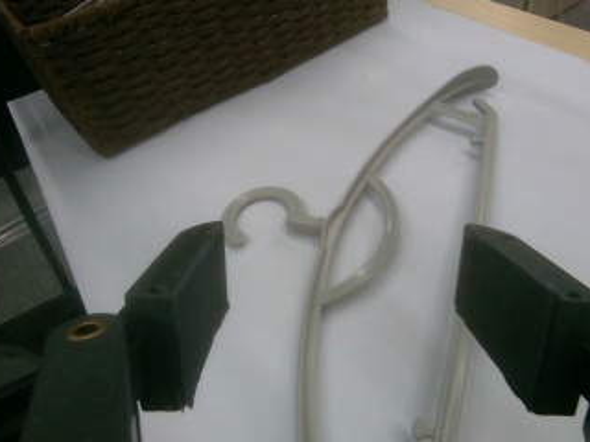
Point 388,255 sits 26.8 cm from the camera.
Point 159,220 sits 32.6 cm from the camera.
Point 489,383 sits 21.5 cm from the camera.
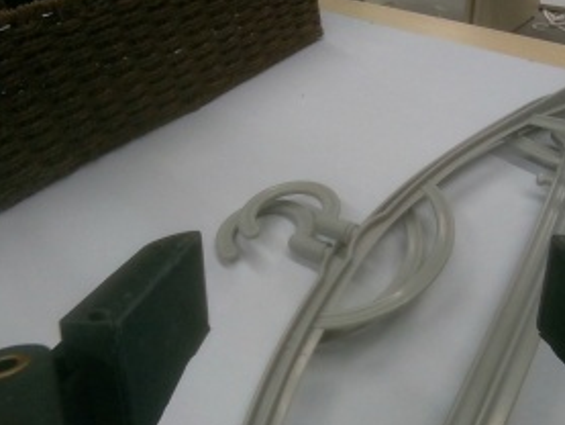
Point 13,287 sits 30.1 cm from the camera.
Point 368,56 sits 46.1 cm from the camera.
Point 555,58 sits 42.9 cm from the camera.
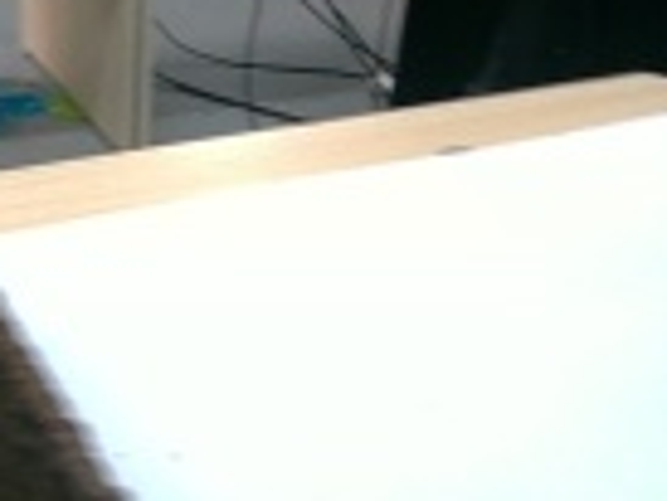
Point 440,187 sits 59.3 cm from the camera.
Point 41,265 sits 47.5 cm from the camera.
Point 352,109 sits 219.1 cm from the camera.
